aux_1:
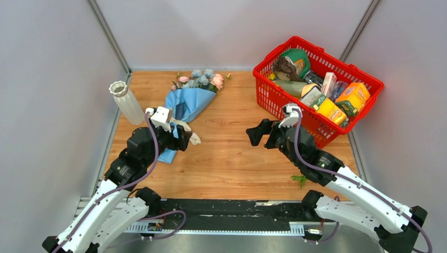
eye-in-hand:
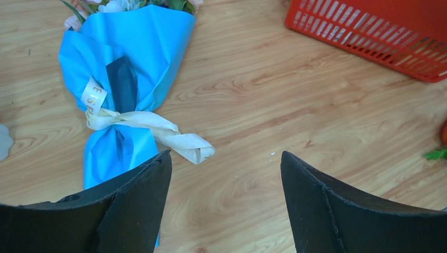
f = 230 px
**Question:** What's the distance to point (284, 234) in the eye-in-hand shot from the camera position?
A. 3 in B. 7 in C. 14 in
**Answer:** C

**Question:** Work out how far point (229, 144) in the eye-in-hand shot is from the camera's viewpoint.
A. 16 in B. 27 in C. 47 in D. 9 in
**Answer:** A

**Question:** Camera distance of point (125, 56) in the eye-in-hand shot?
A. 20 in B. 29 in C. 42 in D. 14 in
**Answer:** D

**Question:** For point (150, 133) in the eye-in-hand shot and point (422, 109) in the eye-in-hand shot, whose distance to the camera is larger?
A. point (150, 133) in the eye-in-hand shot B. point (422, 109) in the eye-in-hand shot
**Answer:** B

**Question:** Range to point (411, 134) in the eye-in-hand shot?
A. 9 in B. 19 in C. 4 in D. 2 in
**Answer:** B

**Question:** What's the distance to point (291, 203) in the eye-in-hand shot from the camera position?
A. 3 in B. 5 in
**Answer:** B

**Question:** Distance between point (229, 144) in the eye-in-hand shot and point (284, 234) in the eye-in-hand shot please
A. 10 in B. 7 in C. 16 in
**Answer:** B

